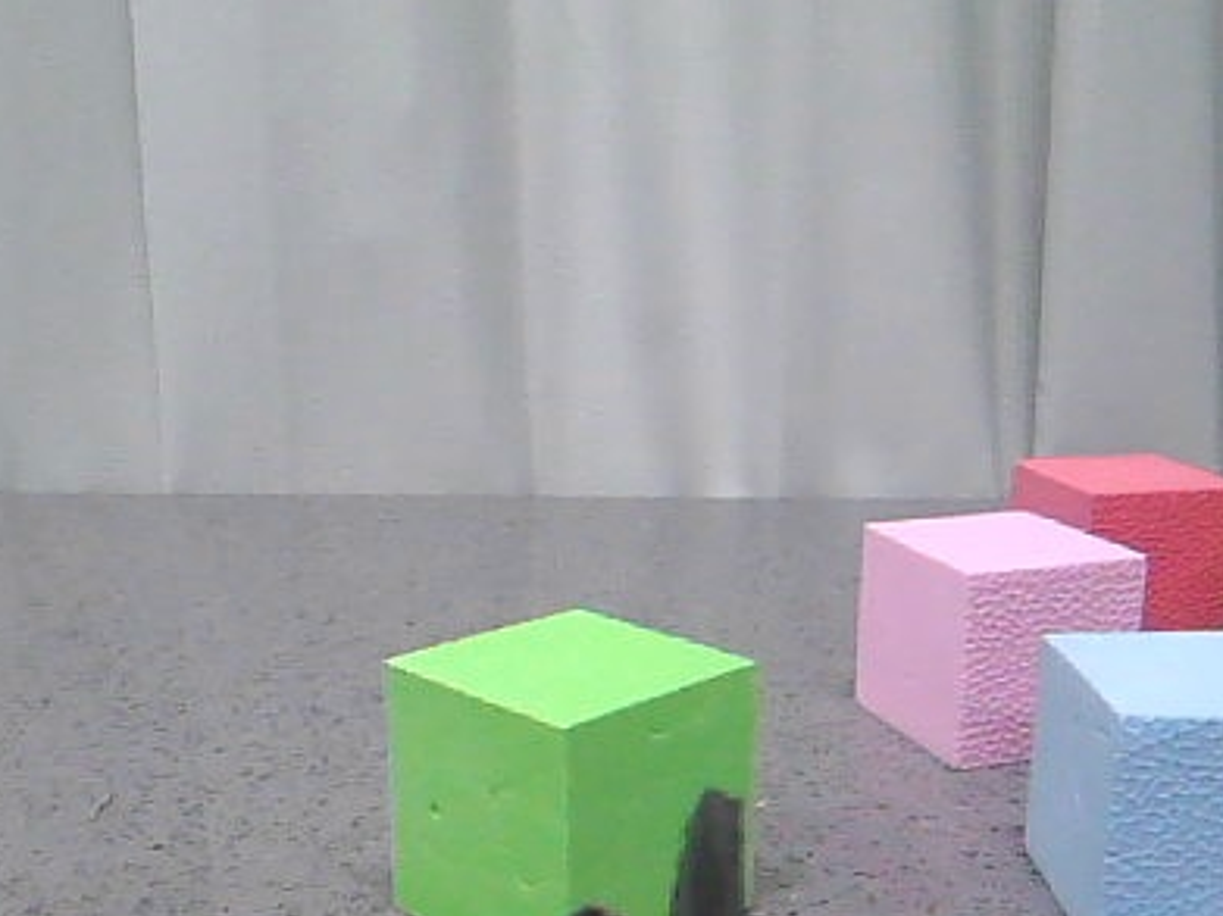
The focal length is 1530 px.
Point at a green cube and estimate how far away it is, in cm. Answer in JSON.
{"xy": [570, 780], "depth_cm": 30.6}
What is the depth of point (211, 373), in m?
0.771
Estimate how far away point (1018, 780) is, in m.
0.440
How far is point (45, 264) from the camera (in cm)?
75.1
